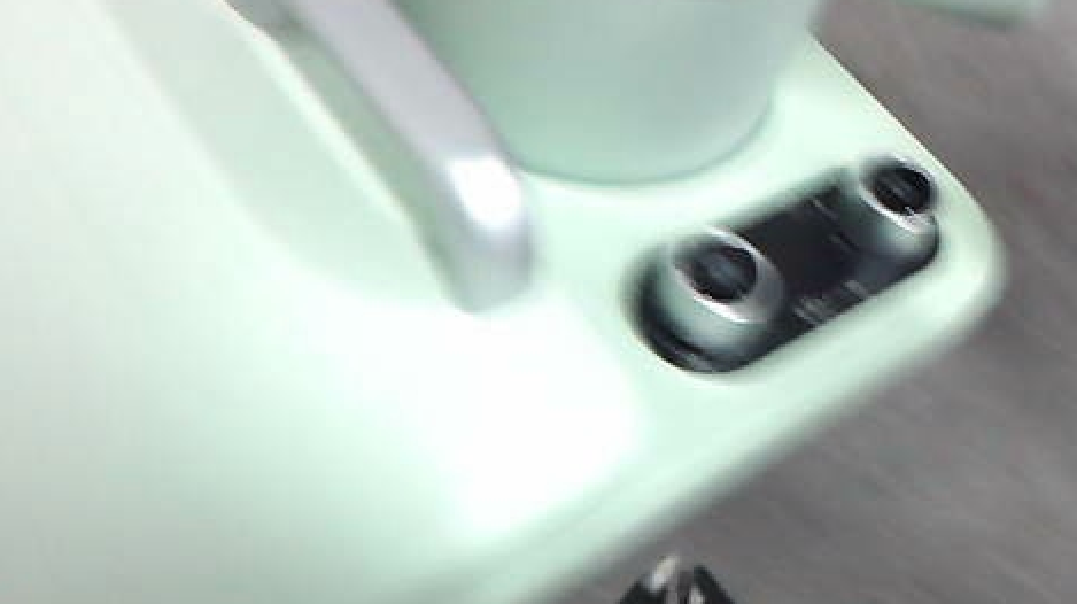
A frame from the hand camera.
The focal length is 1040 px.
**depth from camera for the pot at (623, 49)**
Seen from the camera, the pot at (623, 49) lies at a depth of 30.2 cm.

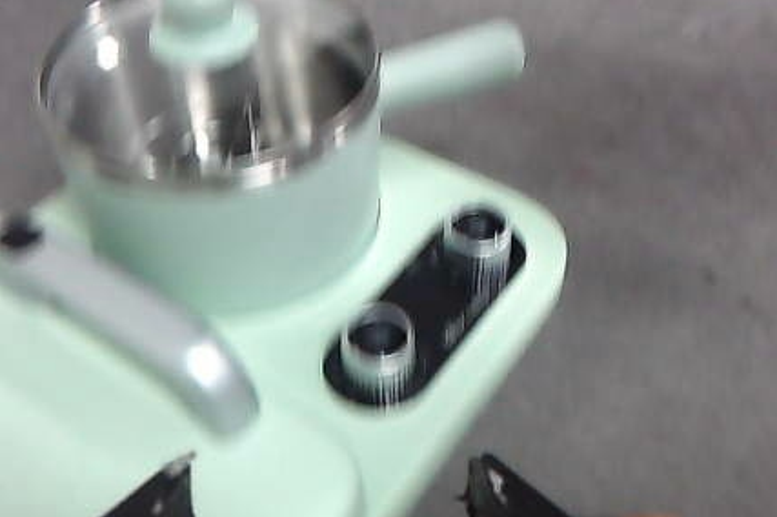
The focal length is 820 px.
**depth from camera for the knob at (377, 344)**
Seen from the camera, the knob at (377, 344) lies at a depth of 36.5 cm.

